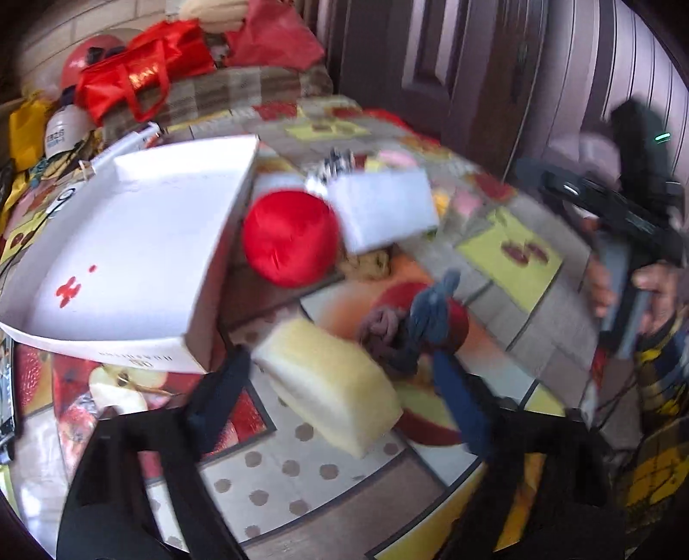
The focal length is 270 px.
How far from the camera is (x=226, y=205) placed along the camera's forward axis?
249 millimetres

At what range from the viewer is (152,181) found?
11.09 inches

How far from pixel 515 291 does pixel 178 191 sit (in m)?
0.380

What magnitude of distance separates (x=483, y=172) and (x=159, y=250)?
0.485m

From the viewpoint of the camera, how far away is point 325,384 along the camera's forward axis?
88 millimetres

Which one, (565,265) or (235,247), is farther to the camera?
(565,265)

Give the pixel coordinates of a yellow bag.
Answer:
[26,129]

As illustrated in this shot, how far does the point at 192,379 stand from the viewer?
130mm

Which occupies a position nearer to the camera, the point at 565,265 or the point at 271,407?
the point at 271,407

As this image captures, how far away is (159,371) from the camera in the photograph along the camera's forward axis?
5.06 inches

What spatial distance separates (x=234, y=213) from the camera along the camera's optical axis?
196mm

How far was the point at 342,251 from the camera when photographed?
0.601ft

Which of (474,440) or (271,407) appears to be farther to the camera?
(271,407)

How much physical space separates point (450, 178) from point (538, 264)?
0.188m

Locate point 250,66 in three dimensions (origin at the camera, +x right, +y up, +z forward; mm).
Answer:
(-266, 636, 559)

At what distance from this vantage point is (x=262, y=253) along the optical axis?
0.538ft

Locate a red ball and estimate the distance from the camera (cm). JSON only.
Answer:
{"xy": [288, 237], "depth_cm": 15.2}

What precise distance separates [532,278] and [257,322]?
26.3 cm

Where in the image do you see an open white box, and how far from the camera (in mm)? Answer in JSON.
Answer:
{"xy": [129, 250], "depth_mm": 190}

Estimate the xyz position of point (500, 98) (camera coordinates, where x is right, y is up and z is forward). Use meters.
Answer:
(0.355, 0.410, 0.403)

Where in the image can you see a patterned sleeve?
[659,387]

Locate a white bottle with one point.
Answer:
(64, 129)

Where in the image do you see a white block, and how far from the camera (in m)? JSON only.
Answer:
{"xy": [383, 206], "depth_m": 0.171}
